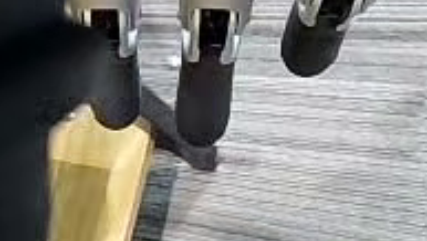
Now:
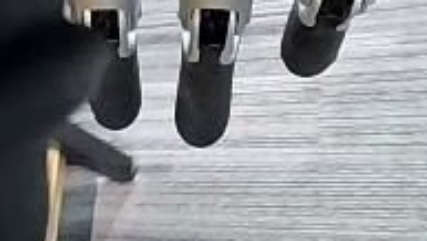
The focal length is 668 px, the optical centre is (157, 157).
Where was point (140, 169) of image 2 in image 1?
[224, 160]
